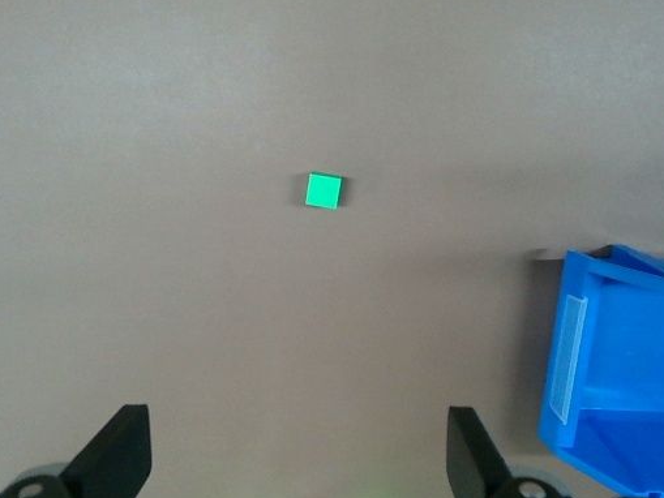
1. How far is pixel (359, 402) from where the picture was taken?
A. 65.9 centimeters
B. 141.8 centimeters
A
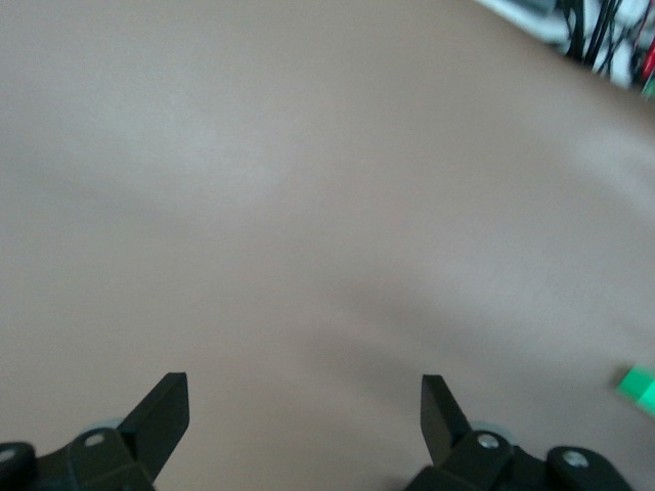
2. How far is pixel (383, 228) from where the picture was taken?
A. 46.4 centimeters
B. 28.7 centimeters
A
